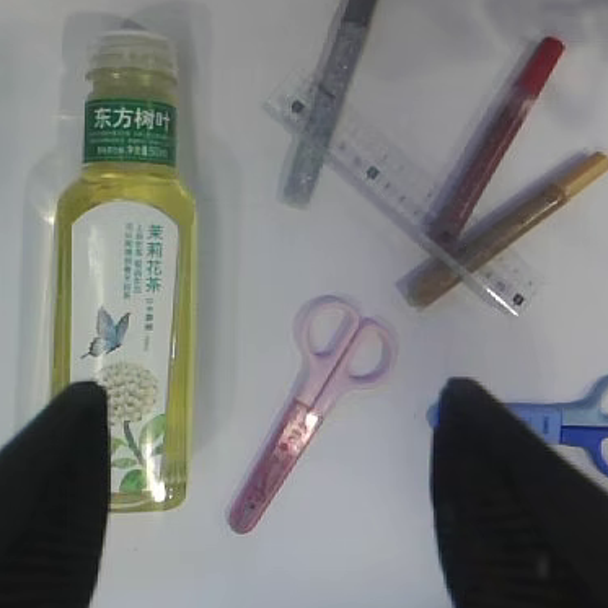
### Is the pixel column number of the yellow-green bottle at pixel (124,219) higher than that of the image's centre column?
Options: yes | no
no

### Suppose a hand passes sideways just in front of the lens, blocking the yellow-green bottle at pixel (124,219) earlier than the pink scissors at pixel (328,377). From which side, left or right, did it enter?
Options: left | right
left

